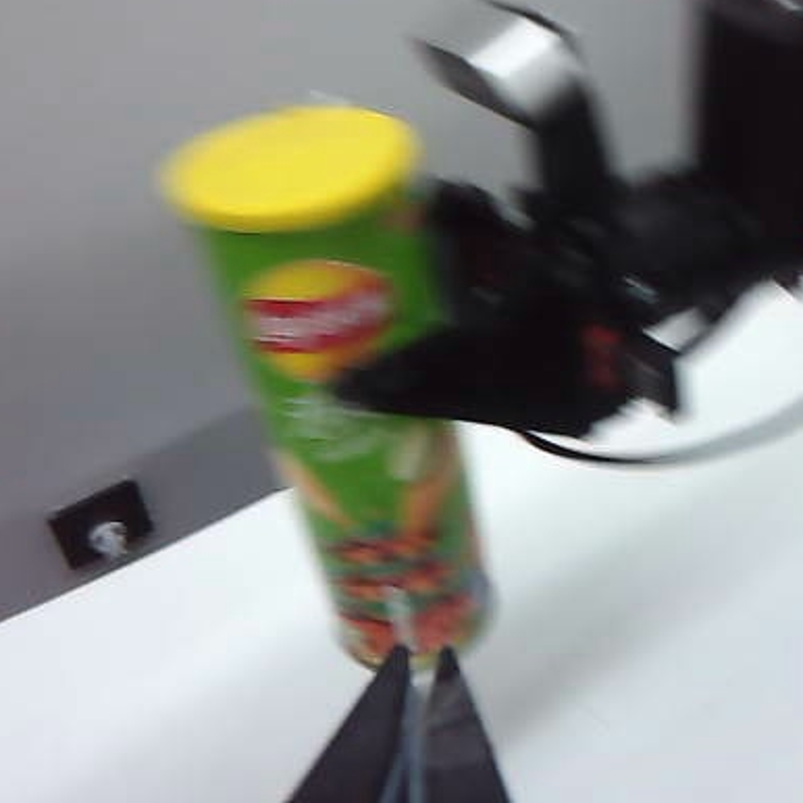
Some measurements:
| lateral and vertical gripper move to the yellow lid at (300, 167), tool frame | left 2.2 inches / down 0.8 inches |
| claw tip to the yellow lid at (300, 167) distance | 8.2 inches |
